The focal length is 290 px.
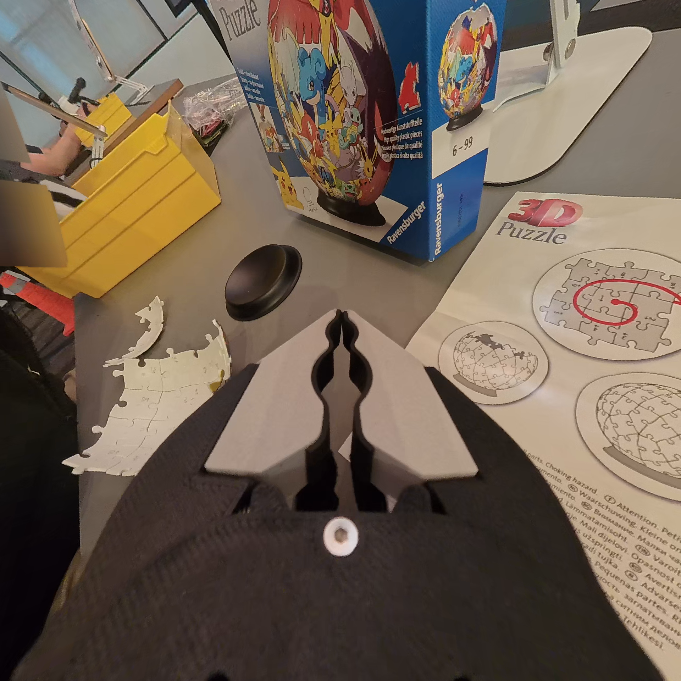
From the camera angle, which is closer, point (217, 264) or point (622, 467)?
point (622, 467)

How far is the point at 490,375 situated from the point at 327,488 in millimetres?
106

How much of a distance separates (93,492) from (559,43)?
49.9cm

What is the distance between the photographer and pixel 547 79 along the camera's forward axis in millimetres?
221

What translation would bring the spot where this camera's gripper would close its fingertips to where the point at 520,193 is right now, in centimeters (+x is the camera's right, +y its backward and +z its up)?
(12.2, -4.1, 8.5)

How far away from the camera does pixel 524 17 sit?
29.7cm

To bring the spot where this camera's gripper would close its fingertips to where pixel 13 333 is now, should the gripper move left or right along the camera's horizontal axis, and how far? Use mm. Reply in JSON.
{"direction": "left", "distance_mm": 374}

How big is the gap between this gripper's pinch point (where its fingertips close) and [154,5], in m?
5.673

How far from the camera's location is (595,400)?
4.85 inches

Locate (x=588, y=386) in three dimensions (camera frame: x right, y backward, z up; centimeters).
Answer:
(11.0, -12.7, -2.0)

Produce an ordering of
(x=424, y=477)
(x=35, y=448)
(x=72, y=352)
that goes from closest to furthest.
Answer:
(x=424, y=477) < (x=35, y=448) < (x=72, y=352)

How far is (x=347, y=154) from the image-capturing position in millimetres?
185

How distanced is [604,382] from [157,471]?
16.8 cm

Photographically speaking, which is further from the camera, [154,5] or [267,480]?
[154,5]

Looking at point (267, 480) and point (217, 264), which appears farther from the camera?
point (217, 264)

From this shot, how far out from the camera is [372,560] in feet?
0.153

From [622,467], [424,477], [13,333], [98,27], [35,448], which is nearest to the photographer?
[424,477]

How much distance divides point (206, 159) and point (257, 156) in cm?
11.8

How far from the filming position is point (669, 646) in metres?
0.087

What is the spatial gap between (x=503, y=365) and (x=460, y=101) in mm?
129

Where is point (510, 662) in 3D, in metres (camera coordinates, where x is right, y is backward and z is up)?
(0.022, -0.038, -0.042)

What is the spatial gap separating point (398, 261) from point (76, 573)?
33.8 cm

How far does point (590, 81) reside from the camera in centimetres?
21.1

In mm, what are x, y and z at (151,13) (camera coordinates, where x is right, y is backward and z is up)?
(-2299, -3472, 3972)

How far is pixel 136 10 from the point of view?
11.158ft

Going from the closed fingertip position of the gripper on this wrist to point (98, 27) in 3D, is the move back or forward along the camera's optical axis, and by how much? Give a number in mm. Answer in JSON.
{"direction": "forward", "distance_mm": 3181}

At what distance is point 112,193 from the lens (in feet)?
1.208
